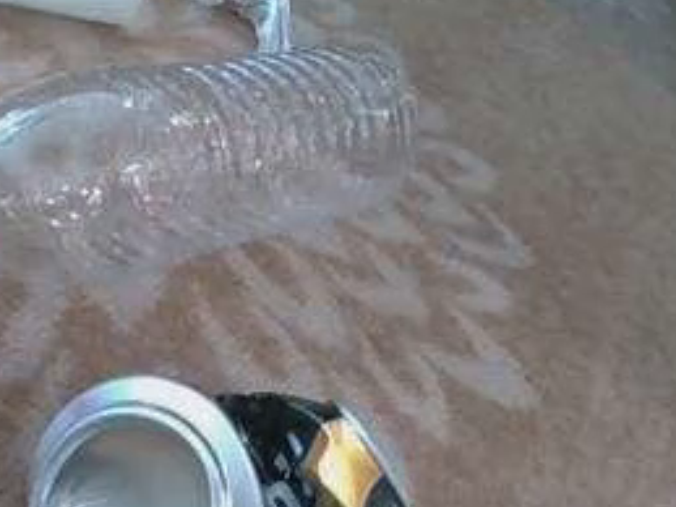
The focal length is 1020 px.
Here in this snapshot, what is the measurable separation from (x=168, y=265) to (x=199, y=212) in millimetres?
25

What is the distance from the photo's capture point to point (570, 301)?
0.469 m

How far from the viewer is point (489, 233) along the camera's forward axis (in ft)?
1.560

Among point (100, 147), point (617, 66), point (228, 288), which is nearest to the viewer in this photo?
point (100, 147)

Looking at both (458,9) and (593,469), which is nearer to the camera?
(593,469)

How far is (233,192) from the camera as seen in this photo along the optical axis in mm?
321

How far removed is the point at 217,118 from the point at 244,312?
0.215ft

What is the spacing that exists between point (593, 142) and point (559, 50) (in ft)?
0.380

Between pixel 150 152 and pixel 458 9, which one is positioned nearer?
pixel 150 152

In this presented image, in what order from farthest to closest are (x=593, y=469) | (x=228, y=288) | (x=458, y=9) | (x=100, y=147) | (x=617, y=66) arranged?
(x=617, y=66) → (x=458, y=9) → (x=593, y=469) → (x=228, y=288) → (x=100, y=147)

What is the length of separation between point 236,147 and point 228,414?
108 millimetres

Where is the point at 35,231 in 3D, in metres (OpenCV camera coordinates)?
(-0.080, -0.006, 0.266)

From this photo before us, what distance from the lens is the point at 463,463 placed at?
34.4cm

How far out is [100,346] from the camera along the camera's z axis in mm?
290

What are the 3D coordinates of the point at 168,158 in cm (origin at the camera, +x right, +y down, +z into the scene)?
(-4.9, -2.7, 29.5)

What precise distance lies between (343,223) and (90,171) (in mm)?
156

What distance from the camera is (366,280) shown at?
1.289 ft

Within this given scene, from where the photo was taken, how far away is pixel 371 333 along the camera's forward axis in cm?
37.0

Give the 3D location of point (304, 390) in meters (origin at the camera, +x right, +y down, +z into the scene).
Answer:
(-0.011, 0.044, 0.325)

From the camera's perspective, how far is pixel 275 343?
0.335m

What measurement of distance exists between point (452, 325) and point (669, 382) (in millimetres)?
120

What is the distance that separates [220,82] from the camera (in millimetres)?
320

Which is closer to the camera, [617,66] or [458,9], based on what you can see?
[458,9]
